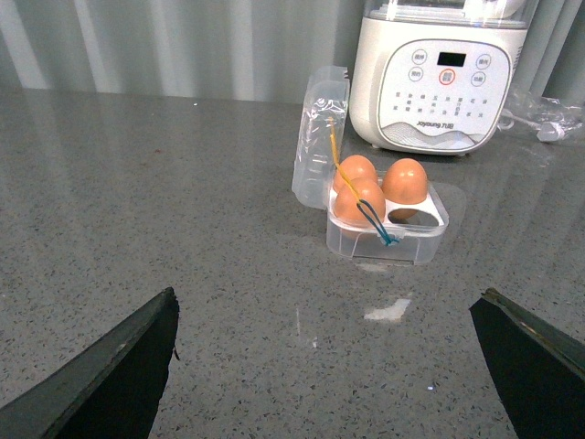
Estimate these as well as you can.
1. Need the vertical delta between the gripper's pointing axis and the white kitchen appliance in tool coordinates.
Shift 0.022 m up to line up.
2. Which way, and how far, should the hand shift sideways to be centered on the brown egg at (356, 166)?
It's 0.050 m right.
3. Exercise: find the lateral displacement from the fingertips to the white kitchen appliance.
Looks like 0.162 m right.
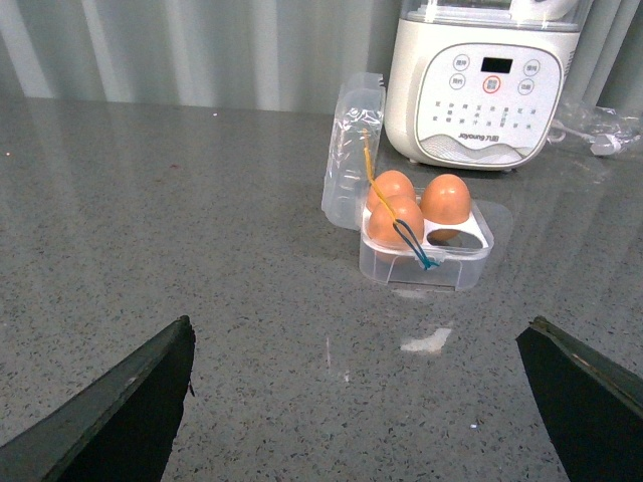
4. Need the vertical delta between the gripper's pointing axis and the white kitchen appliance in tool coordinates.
Shift 0.024 m up to line up.
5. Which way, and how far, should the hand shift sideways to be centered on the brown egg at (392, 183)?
It's 0.050 m right.
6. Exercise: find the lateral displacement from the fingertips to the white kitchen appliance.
Looks like 0.164 m right.
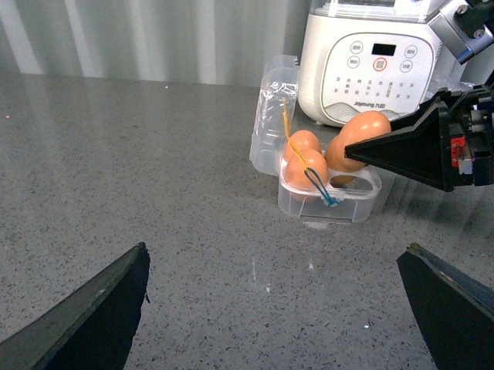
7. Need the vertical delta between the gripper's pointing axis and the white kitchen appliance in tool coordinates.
Shift 0.022 m up to line up.
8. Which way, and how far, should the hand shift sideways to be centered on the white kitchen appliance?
It's 0.168 m right.
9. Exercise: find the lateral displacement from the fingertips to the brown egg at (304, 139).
Looks like 0.053 m right.
